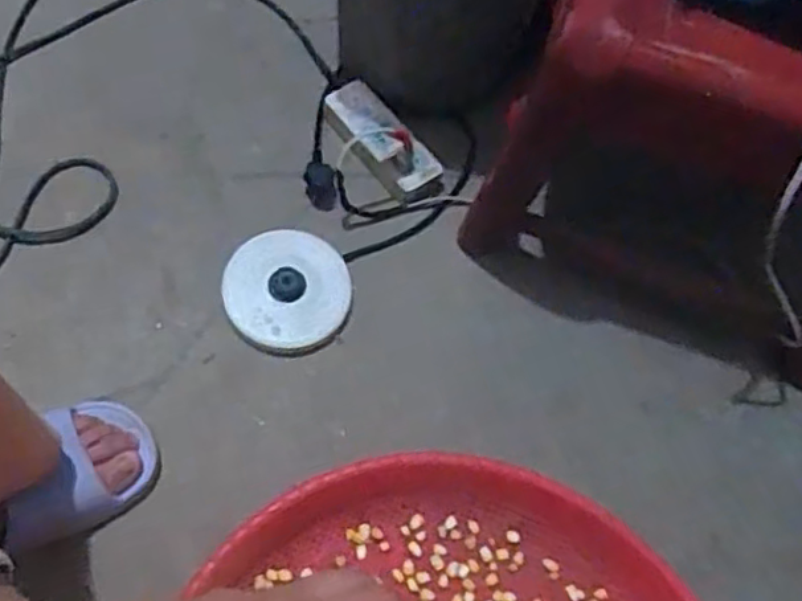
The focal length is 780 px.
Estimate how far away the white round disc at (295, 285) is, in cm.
78.0
